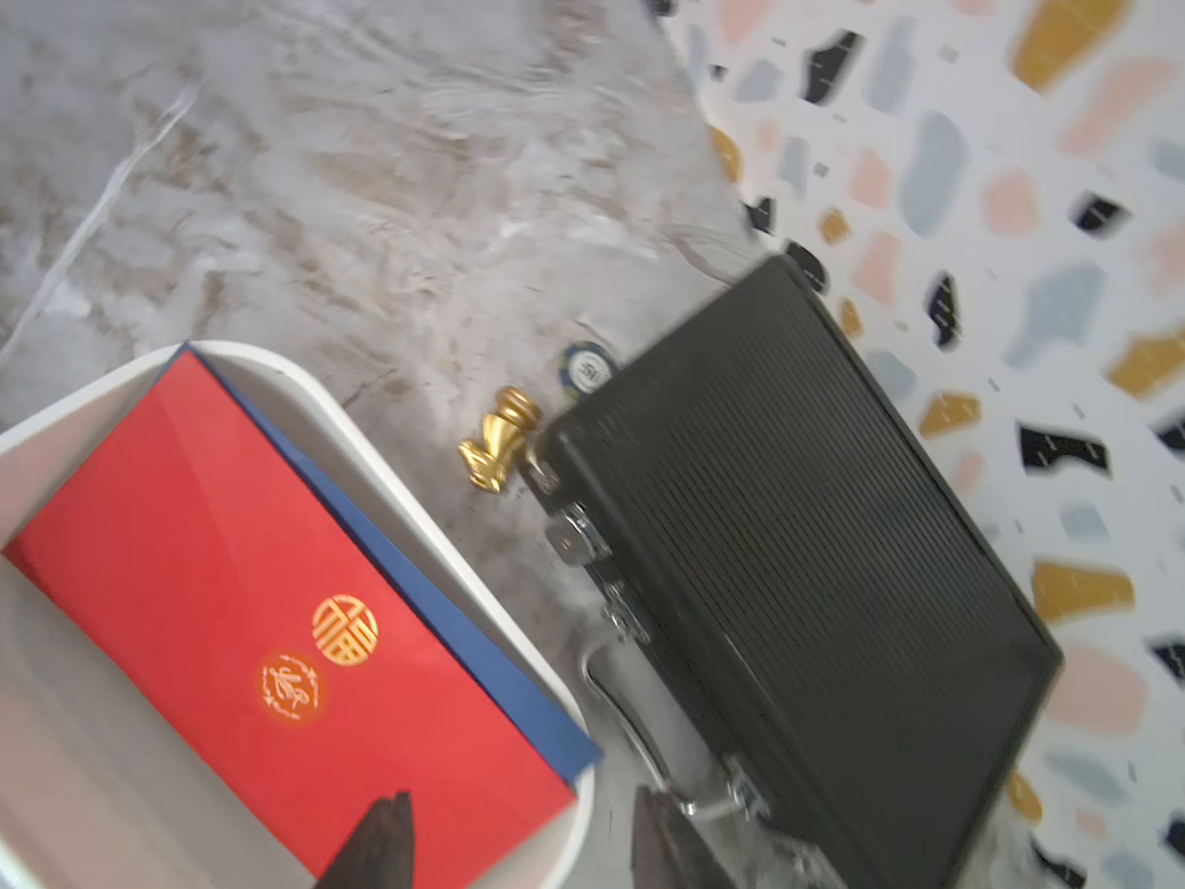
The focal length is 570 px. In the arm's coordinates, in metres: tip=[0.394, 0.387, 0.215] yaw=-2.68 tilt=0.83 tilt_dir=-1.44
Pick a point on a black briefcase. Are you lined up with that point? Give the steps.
Black briefcase: at (795, 593)
Where the gripper would land if lowered straight down: (408, 748)
Error right in the image ~ 0.189 m
Error up in the image ~ 0.064 m
Image right, in the arm's axes = (cos(yaw), sin(yaw)) = (cos(-2.68), sin(-2.68)) = (-0.895, -0.445)
Image up, in the arm's axes = (-sin(yaw), cos(yaw)) = (0.445, -0.895)
Move = error right * image right + error up * image up = 0.189 * (-0.895, -0.445) + 0.064 * (0.445, -0.895) = (-0.141, -0.141) m
Goal = tip + move = (0.394, 0.387) + (-0.141, -0.141) = (0.253, 0.246) m
Distance to move = sqrt((-0.141)**2 + (-0.141)**2) = 0.199 m
Lined up (within 0.02 m)? 0.199 >= 0.02, so no
